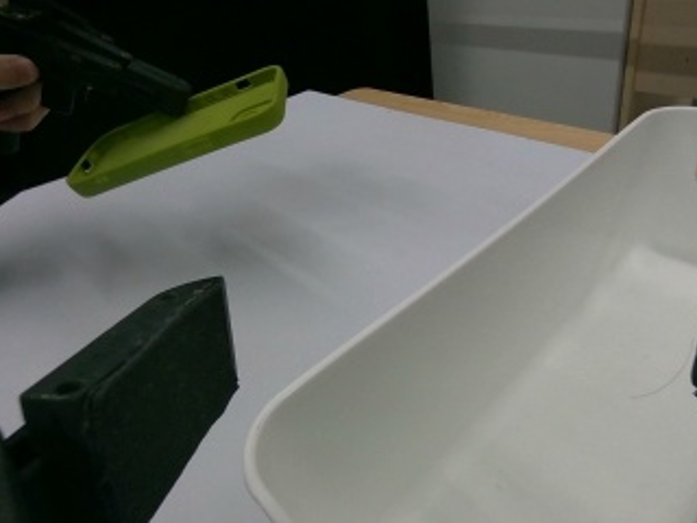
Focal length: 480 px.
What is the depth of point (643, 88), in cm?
142.5
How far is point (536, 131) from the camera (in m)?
0.55
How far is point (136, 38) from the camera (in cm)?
103.7
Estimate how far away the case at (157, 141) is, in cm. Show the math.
Physical span ≈ 15.4 cm
Edges: (69, 176), (286, 92)
Span in pixels = √((286 − 69)² + (176 − 92)²) = 233 px
Distance from the camera = focal length × physical span ÷ span in pixels = 480 × 15.4 ÷ 233 = 31.7 cm
